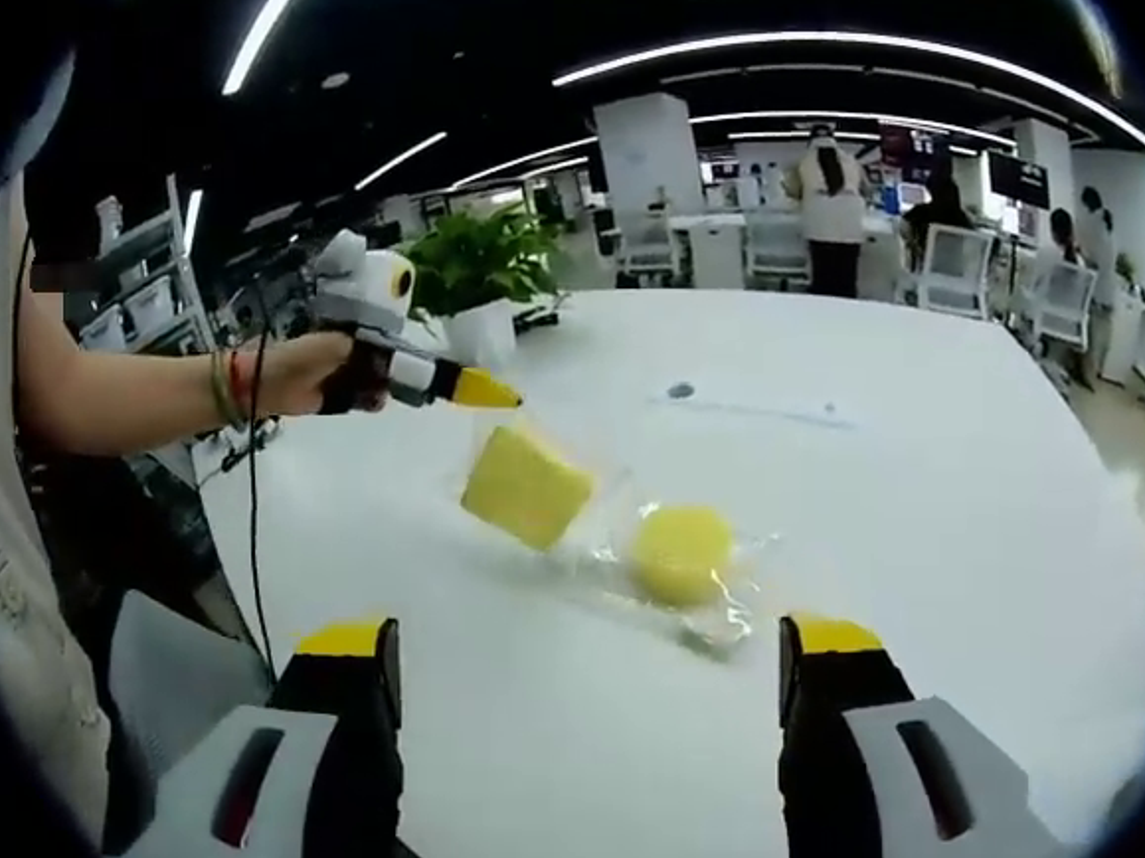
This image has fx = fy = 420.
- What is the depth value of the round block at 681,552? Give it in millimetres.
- It's about 299 millimetres away.
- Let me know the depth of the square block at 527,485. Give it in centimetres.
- I'd estimate 31.6 centimetres.
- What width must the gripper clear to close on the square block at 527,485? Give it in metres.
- Approximately 0.088 metres.
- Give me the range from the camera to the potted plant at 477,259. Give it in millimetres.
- Somewhere near 709 millimetres.
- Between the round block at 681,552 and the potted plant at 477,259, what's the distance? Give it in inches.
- Straight line: 25.5 inches.
